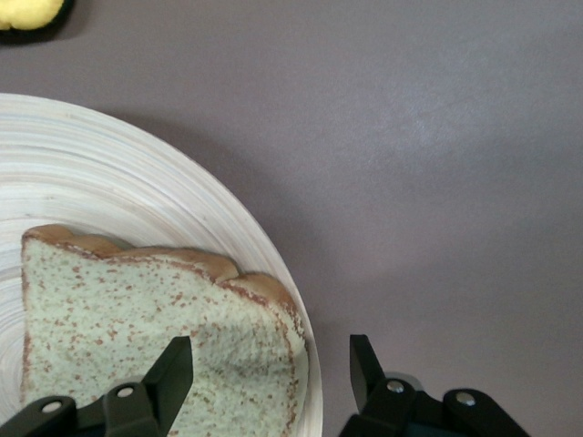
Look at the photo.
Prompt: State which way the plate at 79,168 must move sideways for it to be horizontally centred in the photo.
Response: right

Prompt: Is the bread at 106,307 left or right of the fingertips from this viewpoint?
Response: left

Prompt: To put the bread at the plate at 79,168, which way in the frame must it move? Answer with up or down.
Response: up

